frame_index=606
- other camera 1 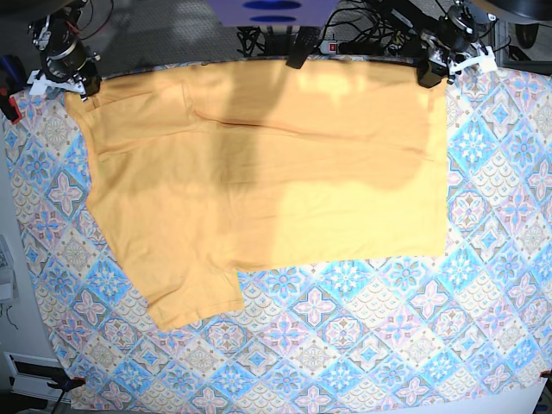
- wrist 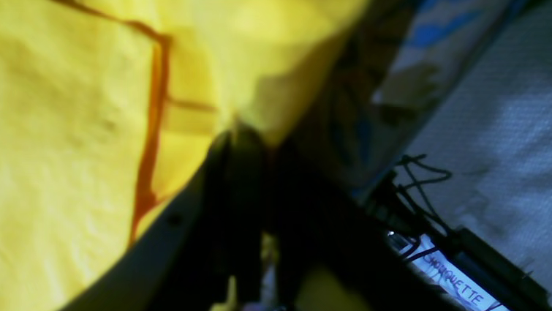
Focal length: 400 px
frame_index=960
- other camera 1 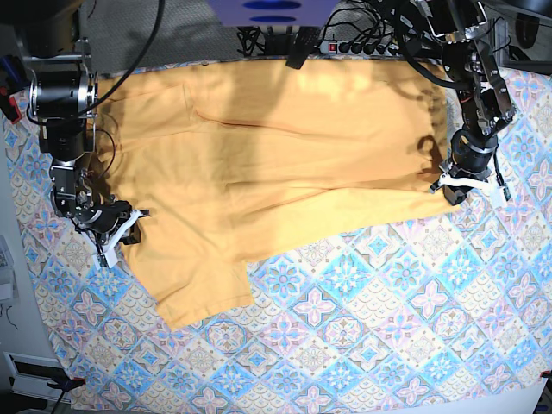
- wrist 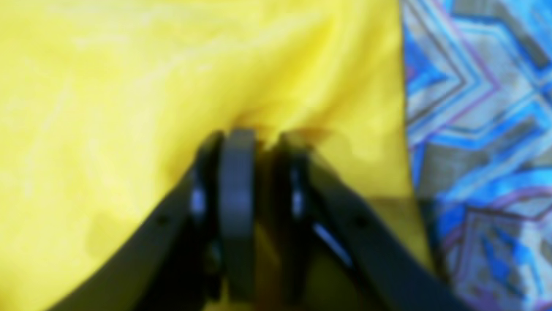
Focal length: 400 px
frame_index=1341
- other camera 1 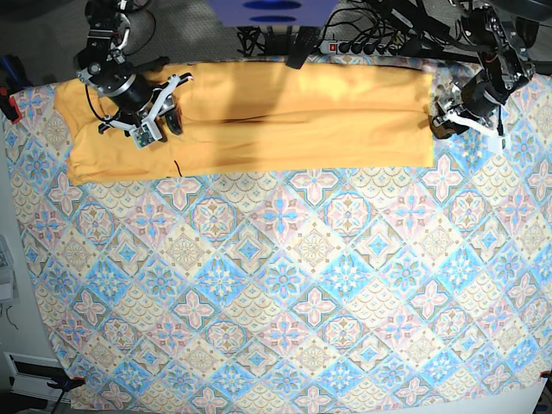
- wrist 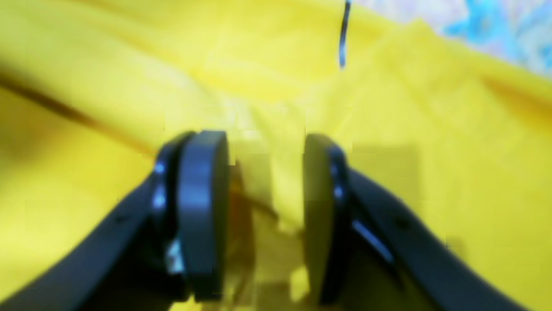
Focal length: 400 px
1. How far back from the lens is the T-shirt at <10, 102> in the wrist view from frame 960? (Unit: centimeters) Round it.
13 cm from the camera.
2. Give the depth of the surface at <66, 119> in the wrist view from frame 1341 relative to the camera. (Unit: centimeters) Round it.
Estimated at 17 cm.
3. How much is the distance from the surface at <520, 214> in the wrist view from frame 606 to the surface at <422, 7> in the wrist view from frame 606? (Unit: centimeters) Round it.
The distance is about 83 cm.
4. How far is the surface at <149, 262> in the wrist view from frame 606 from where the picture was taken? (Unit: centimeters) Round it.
Estimated at 7 cm.
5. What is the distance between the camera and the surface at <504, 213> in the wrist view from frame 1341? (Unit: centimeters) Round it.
17 cm from the camera.
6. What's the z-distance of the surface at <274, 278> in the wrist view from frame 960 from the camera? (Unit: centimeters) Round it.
11 cm or so.
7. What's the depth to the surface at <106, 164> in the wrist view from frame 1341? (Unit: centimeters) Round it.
Approximately 17 cm.
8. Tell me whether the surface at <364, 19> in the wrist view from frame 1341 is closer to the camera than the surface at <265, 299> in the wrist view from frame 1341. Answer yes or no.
No.
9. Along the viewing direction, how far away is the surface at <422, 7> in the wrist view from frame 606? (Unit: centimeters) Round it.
Its depth is about 10 cm.
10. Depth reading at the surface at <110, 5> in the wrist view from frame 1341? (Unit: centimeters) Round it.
Somewhere near 18 cm.
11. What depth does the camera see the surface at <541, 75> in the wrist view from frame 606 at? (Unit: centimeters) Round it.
71 cm or so.
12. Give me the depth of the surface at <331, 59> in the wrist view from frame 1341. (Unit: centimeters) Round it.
It's about 18 cm away.
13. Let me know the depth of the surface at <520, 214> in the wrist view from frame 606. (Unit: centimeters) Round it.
The depth is 78 cm.
